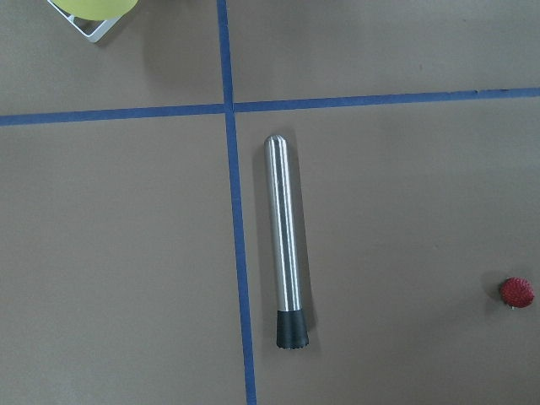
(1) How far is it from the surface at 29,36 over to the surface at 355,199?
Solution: 36.3 centimetres
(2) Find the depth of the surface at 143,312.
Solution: 38.8 centimetres
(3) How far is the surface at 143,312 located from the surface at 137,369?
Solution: 5.6 centimetres
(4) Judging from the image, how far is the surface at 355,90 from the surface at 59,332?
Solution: 38.3 centimetres
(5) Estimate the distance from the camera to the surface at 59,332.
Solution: 38.1 centimetres
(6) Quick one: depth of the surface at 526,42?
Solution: 42.7 centimetres
